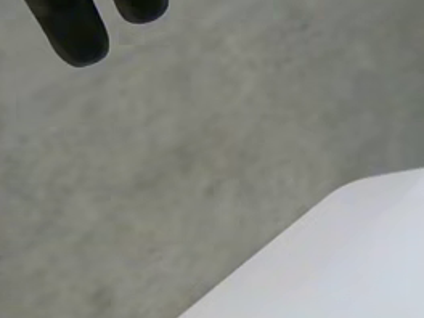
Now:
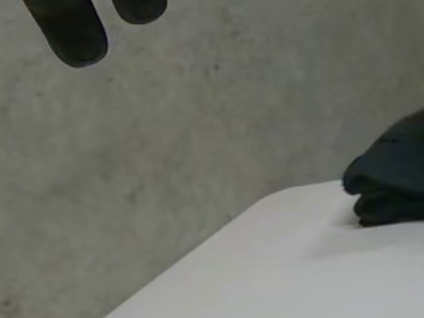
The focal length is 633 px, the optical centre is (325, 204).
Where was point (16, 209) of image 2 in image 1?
[105, 205]
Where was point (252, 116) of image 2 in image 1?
[323, 108]
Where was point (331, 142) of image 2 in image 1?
[400, 132]
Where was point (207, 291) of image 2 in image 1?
[290, 281]
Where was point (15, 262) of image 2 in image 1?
[105, 256]
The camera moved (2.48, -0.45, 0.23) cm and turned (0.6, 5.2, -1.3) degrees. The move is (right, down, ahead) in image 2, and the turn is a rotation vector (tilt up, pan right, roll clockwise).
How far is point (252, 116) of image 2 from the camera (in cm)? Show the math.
Same point in image 1: (323, 108)
Lens distortion: small
With the camera's turn undone = (323, 108) rotated by (-0.6, -5.2, 1.3) degrees = (268, 114)
Disparity in x = 268 - 252 = 16 px
Pixels from centre = 268 - 325 = -57 px
Depth = (focal length * move right - pixels from centre * move ahead) / disparity = (633 * 2.48 - (-57) * 0.23) / 16 = (1569.84 - (-13.11)) / 16 = 1582.95 / 16 = 98.9 cm
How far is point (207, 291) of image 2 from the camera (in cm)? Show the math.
Same point in image 1: (290, 281)
Lens distortion: small
With the camera's turn undone = (290, 281) rotated by (-0.6, -5.2, 1.3) degrees = (230, 287)
Disparity in x = 230 - 207 = 23 px
Pixels from centre = 230 - 325 = -95 px
Depth = (focal length * move right - pixels from centre * move ahead) / disparity = (633 * 2.48 - (-95) * 0.23) / 23 = (1569.84 - (-21.85)) / 23 = 1591.69 / 23 = 69.2 cm
